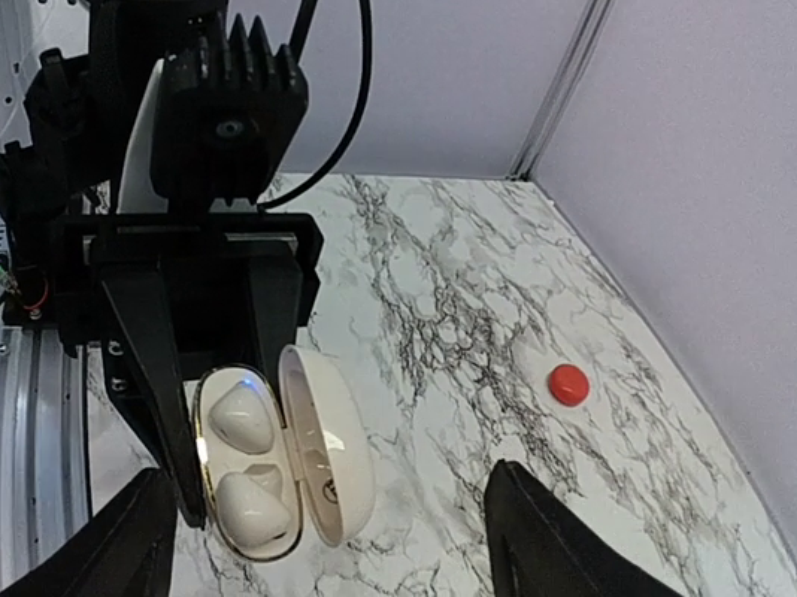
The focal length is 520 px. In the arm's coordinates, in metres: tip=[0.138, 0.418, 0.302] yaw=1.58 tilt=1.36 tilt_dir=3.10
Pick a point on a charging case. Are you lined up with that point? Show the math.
Charging case: pixel (318, 451)
Where the gripper would land if lowered vertically: (306, 537)
Error right in the picture ≈ 0.000 m
Error up in the picture ≈ 0.017 m
Picture right, in the arm's axes = (cos(yaw), sin(yaw)) = (cos(1.58), sin(1.58)) = (-0.009, 1.000)
Picture up, in the arm's axes = (-sin(yaw), cos(yaw)) = (-1.000, -0.009)
Move = error right × picture right + error up × picture up = 0.000 × (-0.009, 1.000) + 0.017 × (-1.000, -0.009) = (-0.017, 0.000) m
Target = tip + move = (0.138, 0.418) + (-0.017, 0.000) = (0.121, 0.418) m
Distance to move = √((-0.017)² + 0.000²) = 0.017 m
Lined up (within 0.02 m)? 0.017 < 0.02, so yes
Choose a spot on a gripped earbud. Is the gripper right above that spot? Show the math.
Gripped earbud: pixel (239, 418)
Where the gripper would land if lowered vertically: (306, 537)
Error right in the picture ≈ -0.020 m
Error up in the picture ≈ 0.025 m
Picture right, in the arm's axes = (cos(yaw), sin(yaw)) = (cos(1.58), sin(1.58)) = (-0.009, 1.000)
Picture up, in the arm's axes = (-sin(yaw), cos(yaw)) = (-1.000, -0.009)
Move = error right × picture right + error up × picture up = -0.020 × (-0.009, 1.000) + 0.025 × (-1.000, -0.009) = (-0.025, -0.020) m
Target = tip + move = (0.138, 0.418) + (-0.025, -0.020) = (0.113, 0.398) m
Distance to move = √((-0.025)² + (-0.020)²) = 0.032 m
Lined up (within 0.02 m)? 0.032 ≥ 0.02, so no
